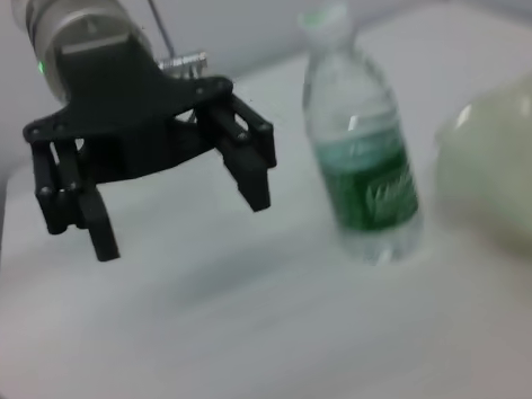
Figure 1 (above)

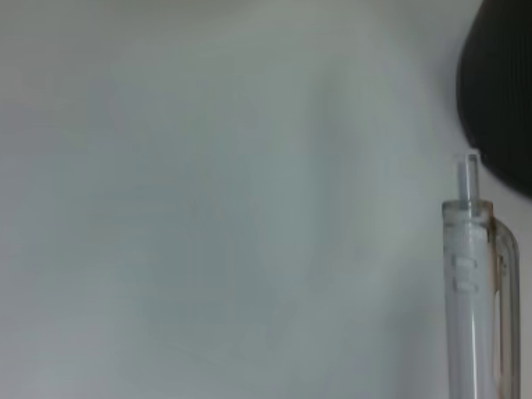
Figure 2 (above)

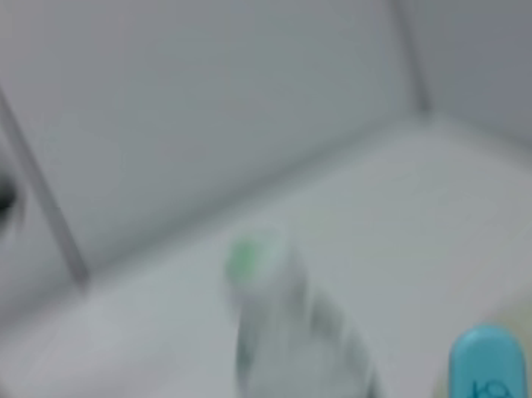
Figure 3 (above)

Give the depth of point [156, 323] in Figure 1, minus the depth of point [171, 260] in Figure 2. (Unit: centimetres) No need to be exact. 22
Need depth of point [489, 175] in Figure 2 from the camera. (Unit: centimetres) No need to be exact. 26
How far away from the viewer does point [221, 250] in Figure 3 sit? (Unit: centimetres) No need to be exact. 81
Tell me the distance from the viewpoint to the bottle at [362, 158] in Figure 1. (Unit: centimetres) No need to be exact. 43
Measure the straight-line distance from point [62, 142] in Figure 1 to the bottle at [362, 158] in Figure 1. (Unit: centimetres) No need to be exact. 19
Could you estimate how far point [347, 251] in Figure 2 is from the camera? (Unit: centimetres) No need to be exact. 26
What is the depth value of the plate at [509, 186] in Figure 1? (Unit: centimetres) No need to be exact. 49
